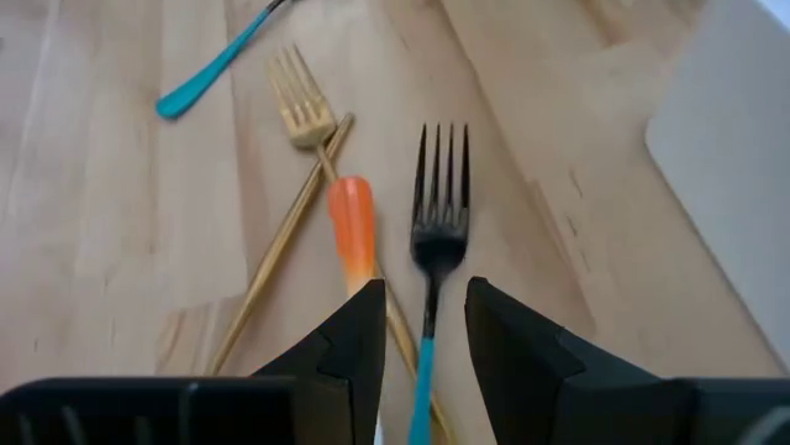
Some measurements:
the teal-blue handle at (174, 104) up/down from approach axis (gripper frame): Up 0.039 metres
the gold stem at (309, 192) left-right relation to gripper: Left
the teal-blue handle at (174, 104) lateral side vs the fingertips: Left
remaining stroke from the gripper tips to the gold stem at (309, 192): 0.097 metres
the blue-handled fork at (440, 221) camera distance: 0.183 metres
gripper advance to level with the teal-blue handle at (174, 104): 0.152 metres
